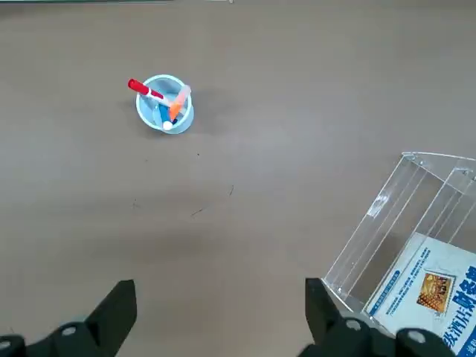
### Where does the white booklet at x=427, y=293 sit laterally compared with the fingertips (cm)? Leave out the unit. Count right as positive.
30

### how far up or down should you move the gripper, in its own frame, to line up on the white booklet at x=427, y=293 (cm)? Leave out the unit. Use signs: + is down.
15

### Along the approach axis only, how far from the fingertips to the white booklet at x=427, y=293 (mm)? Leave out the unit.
271

